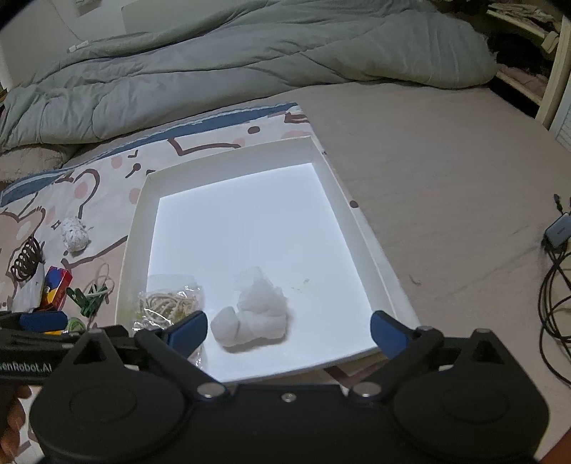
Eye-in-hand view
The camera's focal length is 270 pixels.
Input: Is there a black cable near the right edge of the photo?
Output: Yes, there is.
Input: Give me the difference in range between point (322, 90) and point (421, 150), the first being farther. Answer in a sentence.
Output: The depth of point (322, 90) exceeds that of point (421, 150) by 17.0 cm.
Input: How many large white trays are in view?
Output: One
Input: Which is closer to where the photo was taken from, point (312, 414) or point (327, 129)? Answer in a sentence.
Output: Of point (312, 414) and point (327, 129), the camera is closer to point (312, 414).
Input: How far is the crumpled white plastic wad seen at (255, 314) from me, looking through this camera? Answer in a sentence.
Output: Relative to the camera, the crumpled white plastic wad seen at (255, 314) sits at a depth of 24.5 cm.
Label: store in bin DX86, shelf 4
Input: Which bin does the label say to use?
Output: DX86
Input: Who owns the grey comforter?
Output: Can't tell from the photo.
